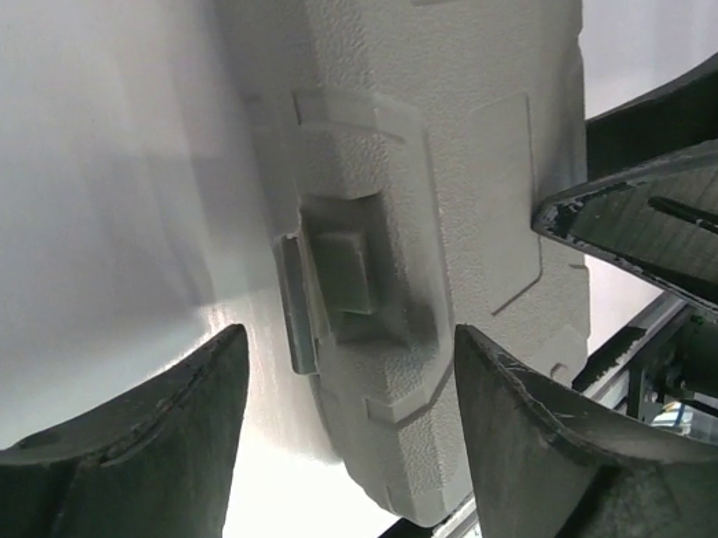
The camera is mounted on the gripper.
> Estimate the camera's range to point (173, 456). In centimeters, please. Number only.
9
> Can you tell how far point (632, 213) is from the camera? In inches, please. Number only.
7
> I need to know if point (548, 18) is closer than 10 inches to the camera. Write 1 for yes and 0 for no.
1
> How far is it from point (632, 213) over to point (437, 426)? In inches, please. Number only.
4
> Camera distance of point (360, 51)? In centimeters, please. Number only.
12
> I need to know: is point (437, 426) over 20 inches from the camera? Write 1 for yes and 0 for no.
0
